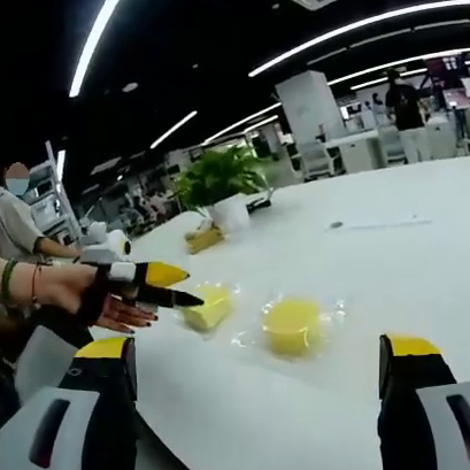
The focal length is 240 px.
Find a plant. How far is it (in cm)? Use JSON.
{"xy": [223, 174], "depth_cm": 85.9}
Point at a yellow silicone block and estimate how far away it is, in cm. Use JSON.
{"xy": [292, 325], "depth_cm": 29.1}
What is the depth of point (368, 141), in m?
2.798
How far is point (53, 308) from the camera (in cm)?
23.1
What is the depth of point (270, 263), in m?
0.569
